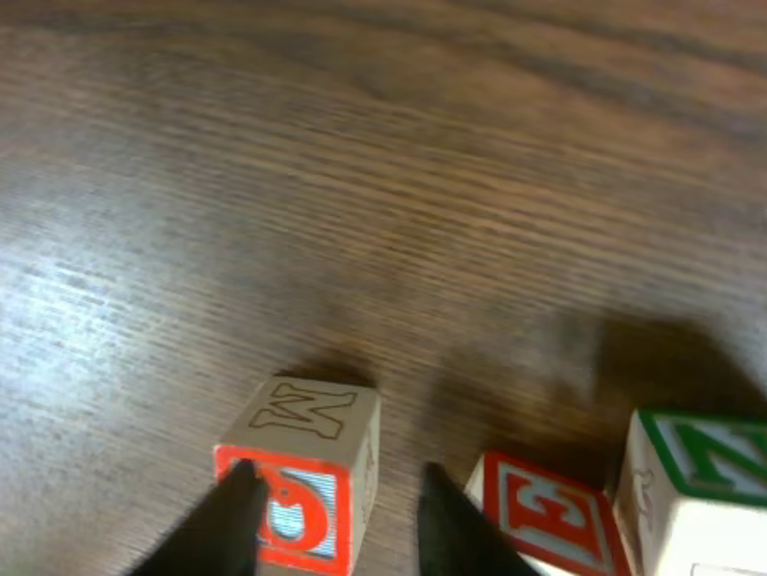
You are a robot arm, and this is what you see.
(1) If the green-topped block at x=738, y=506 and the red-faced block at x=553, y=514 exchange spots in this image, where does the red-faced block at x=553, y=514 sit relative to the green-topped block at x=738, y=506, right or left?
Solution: Right.
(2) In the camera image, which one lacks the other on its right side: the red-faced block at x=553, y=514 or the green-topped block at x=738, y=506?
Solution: The green-topped block.
